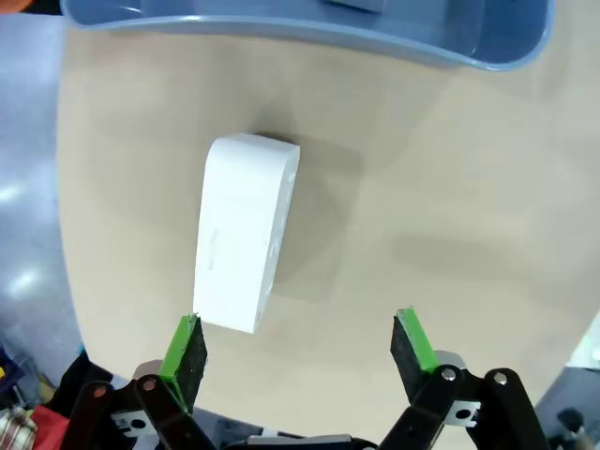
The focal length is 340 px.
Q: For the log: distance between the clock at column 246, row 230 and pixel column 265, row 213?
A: The direct distance between the clock at column 246, row 230 and pixel column 265, row 213 works out to 17 mm.
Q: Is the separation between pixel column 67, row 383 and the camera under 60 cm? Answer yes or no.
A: no
